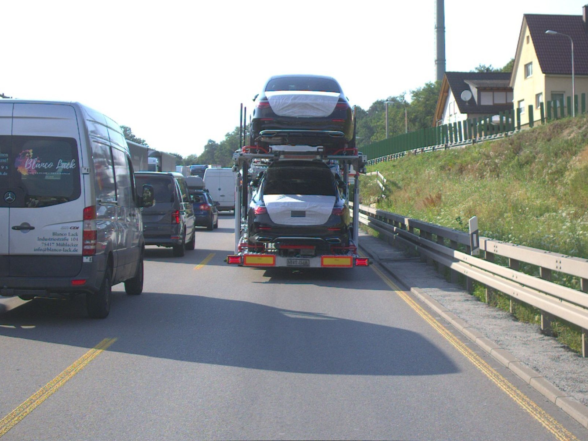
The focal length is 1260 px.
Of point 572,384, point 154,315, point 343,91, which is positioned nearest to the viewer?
point 572,384

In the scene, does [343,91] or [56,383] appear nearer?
[56,383]

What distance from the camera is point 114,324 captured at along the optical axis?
14997mm

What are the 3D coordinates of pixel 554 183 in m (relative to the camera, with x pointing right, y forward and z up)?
(9.61, 46.34, 1.34)

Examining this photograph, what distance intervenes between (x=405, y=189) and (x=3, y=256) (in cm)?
5569

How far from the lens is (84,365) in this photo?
11401 mm

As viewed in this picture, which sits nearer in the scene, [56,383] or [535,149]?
[56,383]

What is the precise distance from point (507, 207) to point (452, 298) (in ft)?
77.4

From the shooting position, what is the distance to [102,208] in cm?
1447

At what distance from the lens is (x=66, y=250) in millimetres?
14040

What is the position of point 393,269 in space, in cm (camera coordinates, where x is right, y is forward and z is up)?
(205, 2585, -99)

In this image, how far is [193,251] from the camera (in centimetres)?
2930

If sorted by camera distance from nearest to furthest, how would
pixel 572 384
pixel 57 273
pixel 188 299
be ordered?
pixel 572 384
pixel 57 273
pixel 188 299

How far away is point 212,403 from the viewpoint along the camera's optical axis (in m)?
9.52

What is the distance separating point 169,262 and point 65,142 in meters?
13.0

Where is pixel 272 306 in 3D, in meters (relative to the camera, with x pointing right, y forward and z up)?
(-0.30, 17.68, -1.20)

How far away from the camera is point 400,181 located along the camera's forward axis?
7181cm

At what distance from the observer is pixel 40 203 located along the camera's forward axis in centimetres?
1398

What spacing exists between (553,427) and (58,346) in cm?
602

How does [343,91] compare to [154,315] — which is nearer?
[154,315]

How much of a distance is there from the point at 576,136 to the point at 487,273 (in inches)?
1603

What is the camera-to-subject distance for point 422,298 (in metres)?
19.1

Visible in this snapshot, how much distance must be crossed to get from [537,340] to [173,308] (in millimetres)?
5932
